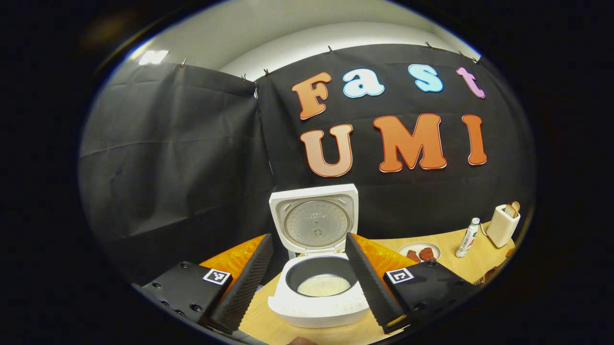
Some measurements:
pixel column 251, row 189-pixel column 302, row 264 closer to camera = Pixel column 302, row 264.
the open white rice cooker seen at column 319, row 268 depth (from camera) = 44.7 cm.
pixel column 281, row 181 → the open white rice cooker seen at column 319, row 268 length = 76.2 cm.
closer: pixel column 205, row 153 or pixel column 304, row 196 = Pixel column 304, row 196.
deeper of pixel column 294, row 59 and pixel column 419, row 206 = Pixel column 294, row 59.
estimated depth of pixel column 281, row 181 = 110.4 cm.
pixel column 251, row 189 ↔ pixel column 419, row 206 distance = 94.8 cm.
